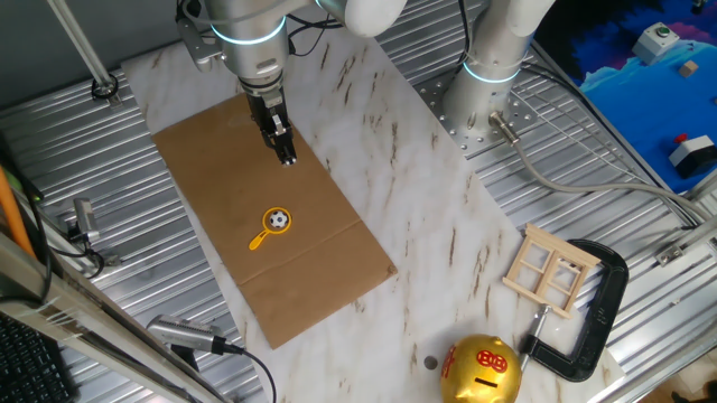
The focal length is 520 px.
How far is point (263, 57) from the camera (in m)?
0.71
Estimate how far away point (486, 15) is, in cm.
96.9
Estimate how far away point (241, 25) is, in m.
0.65
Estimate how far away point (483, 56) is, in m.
1.03
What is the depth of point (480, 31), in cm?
100.1
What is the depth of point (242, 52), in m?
0.70
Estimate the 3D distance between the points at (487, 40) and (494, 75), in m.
0.09
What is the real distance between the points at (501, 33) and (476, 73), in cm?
12.2
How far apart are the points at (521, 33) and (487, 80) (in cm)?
13.4
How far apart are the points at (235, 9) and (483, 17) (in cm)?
53.8
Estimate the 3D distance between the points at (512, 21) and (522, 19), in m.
0.02
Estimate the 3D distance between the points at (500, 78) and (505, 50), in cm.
8.2
